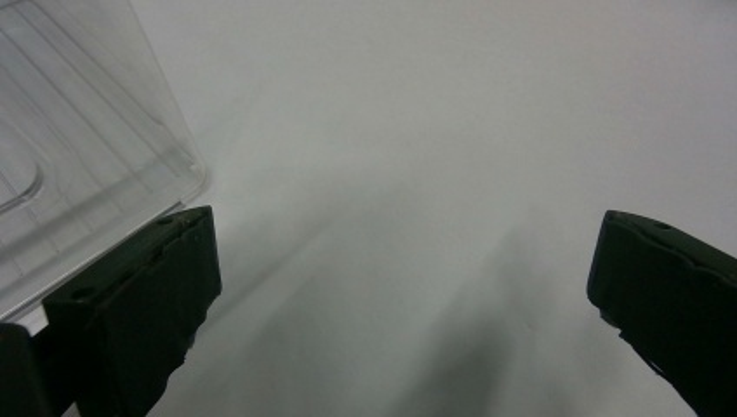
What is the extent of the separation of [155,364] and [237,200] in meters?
0.076

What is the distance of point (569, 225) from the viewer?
0.142 meters

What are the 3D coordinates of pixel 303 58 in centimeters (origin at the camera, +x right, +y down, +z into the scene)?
(-3.0, -7.0, 17.5)

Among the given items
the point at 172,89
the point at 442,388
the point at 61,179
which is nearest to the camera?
the point at 442,388

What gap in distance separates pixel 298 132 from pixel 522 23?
142 mm

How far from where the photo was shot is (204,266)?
0.270ft

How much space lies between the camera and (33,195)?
12.9cm

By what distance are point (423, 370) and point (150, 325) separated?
0.077 meters

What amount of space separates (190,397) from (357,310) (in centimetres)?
5.2

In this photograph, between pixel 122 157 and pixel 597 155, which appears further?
pixel 597 155

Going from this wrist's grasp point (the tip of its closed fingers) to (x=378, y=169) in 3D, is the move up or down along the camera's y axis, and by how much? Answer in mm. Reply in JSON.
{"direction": "up", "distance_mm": 23}

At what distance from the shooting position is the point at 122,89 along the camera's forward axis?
15.7 cm

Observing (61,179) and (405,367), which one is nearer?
(405,367)

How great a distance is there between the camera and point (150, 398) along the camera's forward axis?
0.064 metres

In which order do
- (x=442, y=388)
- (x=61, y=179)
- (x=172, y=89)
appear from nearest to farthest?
1. (x=442, y=388)
2. (x=61, y=179)
3. (x=172, y=89)

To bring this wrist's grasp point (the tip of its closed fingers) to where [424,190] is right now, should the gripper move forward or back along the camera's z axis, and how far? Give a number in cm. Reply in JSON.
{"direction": "forward", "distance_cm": 3.1}

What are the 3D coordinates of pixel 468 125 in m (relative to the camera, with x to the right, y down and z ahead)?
(0.043, -0.036, 0.162)

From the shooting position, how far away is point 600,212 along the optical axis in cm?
14.6

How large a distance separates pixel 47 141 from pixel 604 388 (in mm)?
210

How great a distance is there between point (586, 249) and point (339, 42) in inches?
5.57

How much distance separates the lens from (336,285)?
0.122 metres

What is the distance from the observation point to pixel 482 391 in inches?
4.34

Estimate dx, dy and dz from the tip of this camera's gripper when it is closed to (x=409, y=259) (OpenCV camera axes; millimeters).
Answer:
(4, 10, 16)

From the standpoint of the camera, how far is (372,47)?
18.3 centimetres

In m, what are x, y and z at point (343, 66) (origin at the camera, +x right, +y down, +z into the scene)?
(-0.012, -0.066, 0.174)

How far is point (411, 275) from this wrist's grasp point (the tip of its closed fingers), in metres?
0.020
